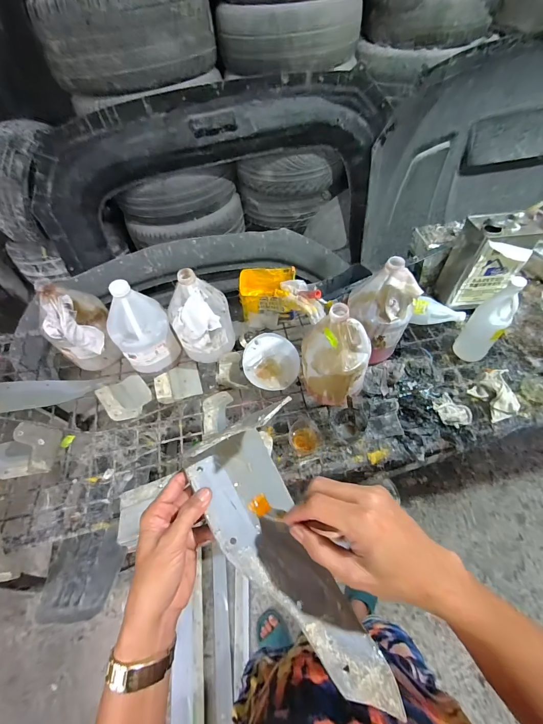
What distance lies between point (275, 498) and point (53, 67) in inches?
70.51

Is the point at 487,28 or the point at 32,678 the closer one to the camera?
the point at 32,678

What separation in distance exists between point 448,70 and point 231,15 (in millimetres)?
893

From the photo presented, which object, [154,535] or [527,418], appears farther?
[527,418]

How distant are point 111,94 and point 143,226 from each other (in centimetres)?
59.5

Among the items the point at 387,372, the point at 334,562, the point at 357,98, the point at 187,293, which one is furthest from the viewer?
the point at 357,98

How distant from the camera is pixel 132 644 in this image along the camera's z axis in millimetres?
273

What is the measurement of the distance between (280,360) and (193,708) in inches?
48.57

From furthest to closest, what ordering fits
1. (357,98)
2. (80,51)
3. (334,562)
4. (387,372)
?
1. (357,98)
2. (80,51)
3. (387,372)
4. (334,562)

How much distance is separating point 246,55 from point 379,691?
6.257 feet

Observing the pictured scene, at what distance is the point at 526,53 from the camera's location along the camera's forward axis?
4.010ft

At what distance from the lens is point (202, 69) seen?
1351 millimetres

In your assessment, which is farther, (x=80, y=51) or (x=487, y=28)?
(x=487, y=28)

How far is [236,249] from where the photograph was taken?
5.118ft

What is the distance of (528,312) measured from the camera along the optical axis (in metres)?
1.002

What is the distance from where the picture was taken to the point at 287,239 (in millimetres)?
1586

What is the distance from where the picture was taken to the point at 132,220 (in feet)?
5.655

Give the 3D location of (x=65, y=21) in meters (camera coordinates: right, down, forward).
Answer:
(-0.718, -1.185, 1.096)

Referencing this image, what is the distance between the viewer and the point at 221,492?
33.8 cm

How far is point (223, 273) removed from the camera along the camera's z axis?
170.4 cm

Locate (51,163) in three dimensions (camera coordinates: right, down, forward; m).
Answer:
(-0.893, -0.808, 1.281)

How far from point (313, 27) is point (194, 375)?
4.558 feet

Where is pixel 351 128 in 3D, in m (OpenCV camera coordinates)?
(0.364, -1.062, 1.434)
